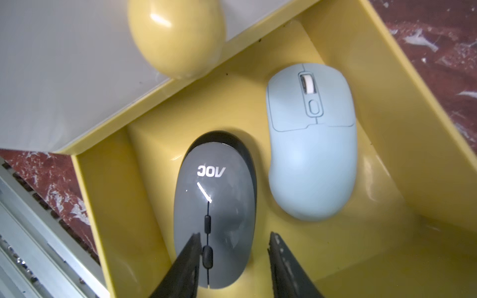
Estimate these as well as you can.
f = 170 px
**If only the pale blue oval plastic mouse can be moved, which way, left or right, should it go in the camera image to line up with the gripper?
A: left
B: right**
A: left

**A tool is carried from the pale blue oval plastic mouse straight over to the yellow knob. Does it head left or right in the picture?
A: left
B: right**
A: left

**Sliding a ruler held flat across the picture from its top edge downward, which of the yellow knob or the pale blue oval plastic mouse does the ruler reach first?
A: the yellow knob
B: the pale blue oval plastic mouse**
A: the yellow knob

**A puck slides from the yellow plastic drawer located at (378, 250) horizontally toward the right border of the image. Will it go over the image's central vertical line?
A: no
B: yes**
A: no

